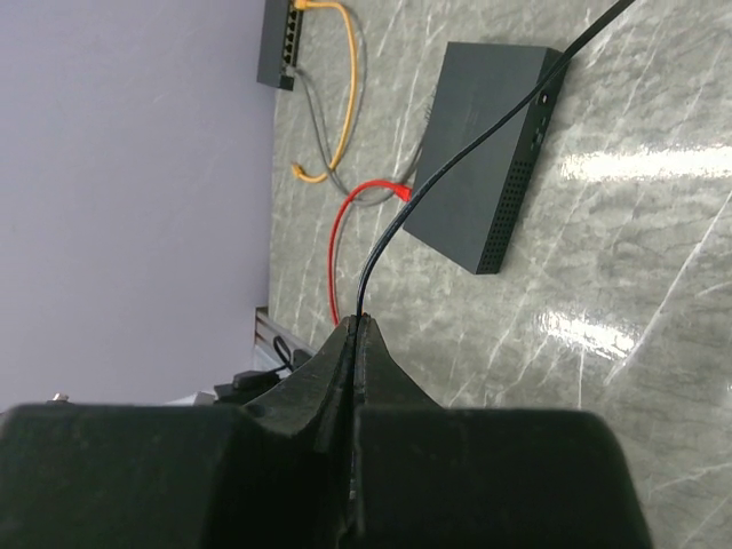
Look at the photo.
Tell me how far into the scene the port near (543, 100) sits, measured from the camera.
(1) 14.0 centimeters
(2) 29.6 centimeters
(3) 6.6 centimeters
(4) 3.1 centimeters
2
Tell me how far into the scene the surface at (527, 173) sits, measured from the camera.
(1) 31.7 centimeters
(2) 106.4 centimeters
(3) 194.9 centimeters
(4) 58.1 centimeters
1
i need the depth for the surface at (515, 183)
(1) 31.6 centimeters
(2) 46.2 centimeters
1
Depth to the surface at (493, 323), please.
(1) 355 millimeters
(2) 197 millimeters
1
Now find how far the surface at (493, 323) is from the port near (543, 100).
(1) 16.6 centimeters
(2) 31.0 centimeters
1
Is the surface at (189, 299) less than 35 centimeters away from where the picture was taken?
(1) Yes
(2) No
2
